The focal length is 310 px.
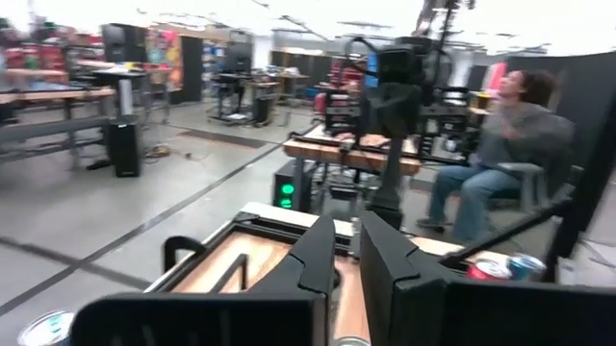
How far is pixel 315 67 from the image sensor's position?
5716 mm

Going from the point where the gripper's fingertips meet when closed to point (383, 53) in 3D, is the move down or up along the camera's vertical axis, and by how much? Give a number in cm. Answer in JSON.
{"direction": "up", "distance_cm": 17.6}

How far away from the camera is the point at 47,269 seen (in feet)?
6.29

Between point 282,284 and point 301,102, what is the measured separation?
6.20 meters

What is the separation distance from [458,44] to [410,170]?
3879mm

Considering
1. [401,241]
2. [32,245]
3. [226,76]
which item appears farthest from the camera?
[226,76]

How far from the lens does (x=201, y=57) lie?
6.03 meters

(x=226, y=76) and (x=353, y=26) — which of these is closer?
(x=353, y=26)

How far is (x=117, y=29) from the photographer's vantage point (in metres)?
4.24

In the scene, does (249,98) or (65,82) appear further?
(249,98)

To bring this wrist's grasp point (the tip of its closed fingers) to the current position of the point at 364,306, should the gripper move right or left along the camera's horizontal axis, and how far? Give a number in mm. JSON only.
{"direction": "right", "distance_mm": 95}

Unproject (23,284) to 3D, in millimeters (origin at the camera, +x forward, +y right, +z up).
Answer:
(1792, -1662, -630)

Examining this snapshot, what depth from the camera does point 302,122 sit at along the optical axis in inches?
243.68

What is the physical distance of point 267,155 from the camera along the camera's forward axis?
470.0 cm

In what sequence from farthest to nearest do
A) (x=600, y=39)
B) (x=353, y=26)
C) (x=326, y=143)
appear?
1. (x=353, y=26)
2. (x=600, y=39)
3. (x=326, y=143)

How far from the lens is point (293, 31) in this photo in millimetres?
5406

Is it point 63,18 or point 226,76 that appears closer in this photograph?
point 63,18

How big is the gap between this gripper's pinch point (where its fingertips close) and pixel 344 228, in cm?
77.7

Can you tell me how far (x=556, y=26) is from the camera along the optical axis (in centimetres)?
410.2

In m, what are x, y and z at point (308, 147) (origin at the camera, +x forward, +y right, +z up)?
(1.840, -0.008, 0.166)

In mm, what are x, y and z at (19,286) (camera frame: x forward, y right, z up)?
(1765, -1658, -637)

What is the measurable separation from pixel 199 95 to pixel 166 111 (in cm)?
76.3

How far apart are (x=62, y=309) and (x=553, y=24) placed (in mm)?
5874

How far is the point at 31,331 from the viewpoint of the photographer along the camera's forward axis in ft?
1.08

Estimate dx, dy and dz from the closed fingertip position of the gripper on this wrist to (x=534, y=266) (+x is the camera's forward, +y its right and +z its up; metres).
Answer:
(0.433, 0.385, -0.141)

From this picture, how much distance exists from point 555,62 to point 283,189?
354.3cm

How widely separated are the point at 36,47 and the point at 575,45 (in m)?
6.44
